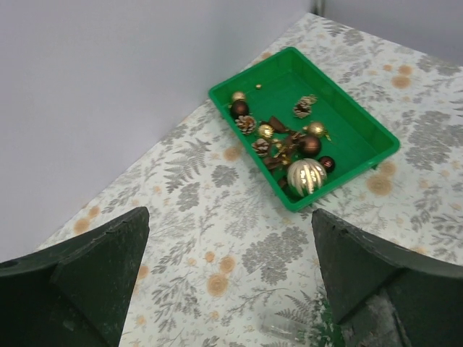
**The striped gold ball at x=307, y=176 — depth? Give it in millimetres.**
514

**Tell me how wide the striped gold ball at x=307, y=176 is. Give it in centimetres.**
7.1

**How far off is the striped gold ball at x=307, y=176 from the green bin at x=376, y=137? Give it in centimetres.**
17.5

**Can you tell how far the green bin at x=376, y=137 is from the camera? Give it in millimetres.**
558

